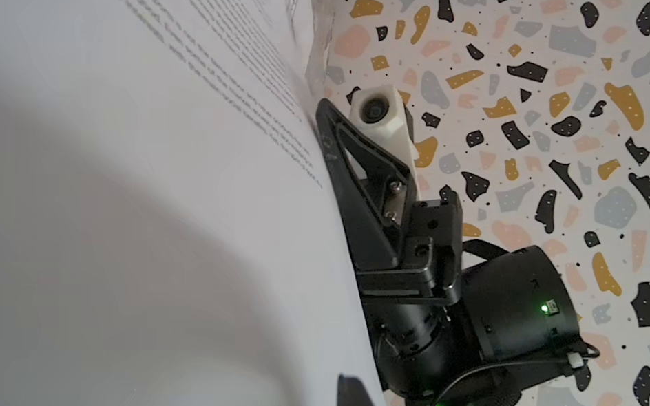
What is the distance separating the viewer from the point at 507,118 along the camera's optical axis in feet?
2.40

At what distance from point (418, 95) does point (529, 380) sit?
20.07 inches

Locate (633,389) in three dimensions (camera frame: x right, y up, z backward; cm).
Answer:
(41.7, -23.2, -69.0)

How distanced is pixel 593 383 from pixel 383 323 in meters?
0.56

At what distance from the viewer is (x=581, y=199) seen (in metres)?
0.72

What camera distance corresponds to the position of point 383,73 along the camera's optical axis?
74.5 cm

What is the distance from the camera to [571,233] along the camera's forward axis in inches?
28.10

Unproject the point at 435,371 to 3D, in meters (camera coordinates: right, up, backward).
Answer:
(0.066, -0.095, -0.302)

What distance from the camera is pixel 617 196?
2.346ft

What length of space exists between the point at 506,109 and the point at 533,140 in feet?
0.19

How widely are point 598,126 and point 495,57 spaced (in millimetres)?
178

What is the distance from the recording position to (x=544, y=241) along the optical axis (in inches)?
28.09

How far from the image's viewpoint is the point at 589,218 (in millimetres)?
714

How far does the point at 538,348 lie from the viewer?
0.965ft

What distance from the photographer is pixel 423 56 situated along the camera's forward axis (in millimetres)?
744

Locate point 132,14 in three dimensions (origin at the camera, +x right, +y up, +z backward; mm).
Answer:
(-41, 37, -91)
